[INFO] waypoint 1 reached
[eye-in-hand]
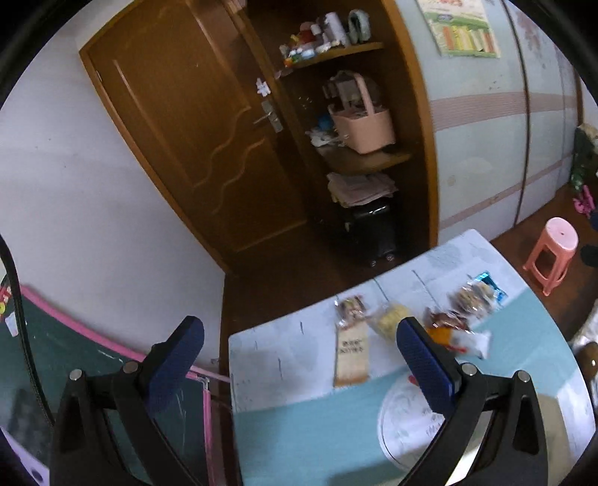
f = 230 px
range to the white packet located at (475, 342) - 27.7 cm
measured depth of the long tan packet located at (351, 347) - 38.4 cm
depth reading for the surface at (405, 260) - 123.4 cm
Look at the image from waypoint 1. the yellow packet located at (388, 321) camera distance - 36.7 cm
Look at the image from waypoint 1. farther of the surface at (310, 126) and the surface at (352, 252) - the surface at (352, 252)
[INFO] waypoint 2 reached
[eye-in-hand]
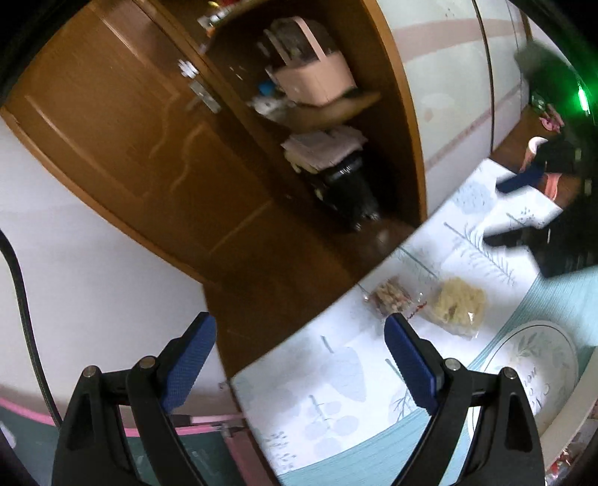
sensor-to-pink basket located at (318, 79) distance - 54.3 cm
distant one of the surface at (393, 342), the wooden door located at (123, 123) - the wooden door located at (123, 123)
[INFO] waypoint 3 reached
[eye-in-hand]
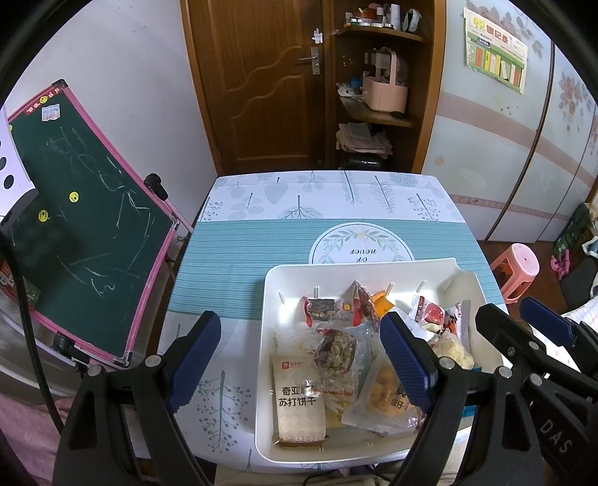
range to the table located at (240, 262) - 42.3 cm
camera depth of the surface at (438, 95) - 61.5 cm
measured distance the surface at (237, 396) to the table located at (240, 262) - 24.0 cm
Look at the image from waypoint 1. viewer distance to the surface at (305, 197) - 141.9 cm
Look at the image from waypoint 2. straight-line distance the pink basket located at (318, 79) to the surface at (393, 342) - 72.0 cm
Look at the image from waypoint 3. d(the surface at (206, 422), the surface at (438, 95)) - 116.0 cm
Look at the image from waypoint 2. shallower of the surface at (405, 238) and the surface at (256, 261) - the surface at (405, 238)
